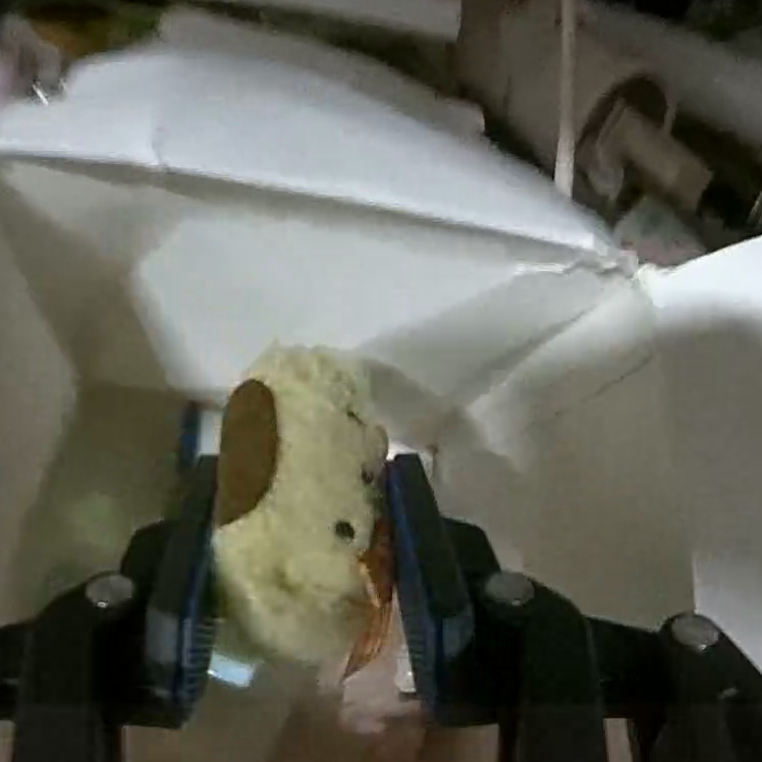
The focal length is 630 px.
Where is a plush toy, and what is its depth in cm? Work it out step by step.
Pixel: (302, 445)
Edges: (216, 499), (378, 511)
Apparent span = √((378 − 216)² + (511 − 499)²) = 162 px
True span ≈ 2.8 cm
Distance from the camera = focal length × true span ÷ apparent span = 630 × 2.8 ÷ 162 = 10.9 cm
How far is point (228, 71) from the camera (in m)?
0.155
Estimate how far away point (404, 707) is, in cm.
16.6
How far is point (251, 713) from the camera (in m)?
0.185
